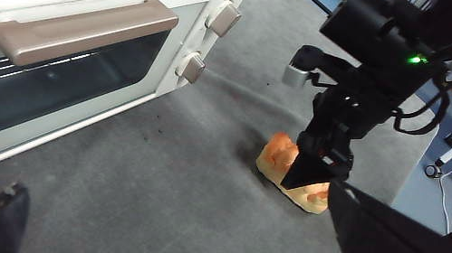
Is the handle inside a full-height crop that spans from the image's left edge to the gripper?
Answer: yes
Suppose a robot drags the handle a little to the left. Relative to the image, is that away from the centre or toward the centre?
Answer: away from the centre
